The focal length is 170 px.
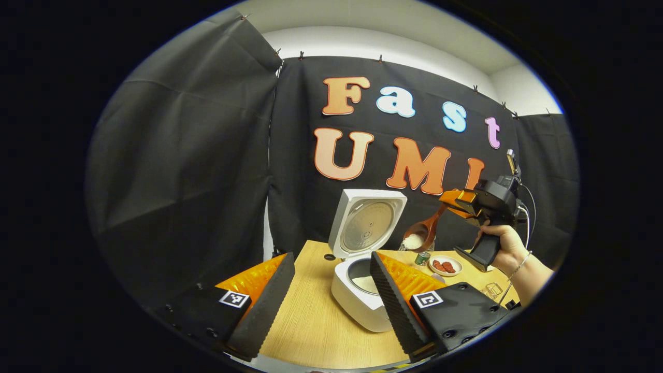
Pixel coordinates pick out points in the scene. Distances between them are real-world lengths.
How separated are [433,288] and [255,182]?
0.90 m

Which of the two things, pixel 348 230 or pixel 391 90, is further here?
pixel 391 90

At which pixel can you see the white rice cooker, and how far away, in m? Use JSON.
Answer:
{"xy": [357, 298], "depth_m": 0.314}

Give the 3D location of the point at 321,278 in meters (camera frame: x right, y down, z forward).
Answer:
(-0.035, 0.400, 0.552)

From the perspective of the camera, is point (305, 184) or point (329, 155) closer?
point (329, 155)

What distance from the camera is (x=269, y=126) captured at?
0.87 metres

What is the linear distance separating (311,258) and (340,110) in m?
0.89

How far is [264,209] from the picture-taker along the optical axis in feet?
3.12

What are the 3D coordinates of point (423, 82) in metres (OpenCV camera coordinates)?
(0.594, -0.765, 0.718)

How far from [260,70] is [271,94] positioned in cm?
21.1

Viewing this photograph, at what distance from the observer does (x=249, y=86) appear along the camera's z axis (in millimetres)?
596

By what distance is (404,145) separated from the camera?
0.80 metres

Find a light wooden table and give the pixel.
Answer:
[311,326]

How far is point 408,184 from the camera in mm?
834

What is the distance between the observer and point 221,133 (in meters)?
0.52

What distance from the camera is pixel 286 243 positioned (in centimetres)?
105.3

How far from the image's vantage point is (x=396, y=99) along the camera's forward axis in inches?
30.44

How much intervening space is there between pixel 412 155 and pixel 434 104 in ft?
1.40

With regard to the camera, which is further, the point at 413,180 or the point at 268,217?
the point at 268,217
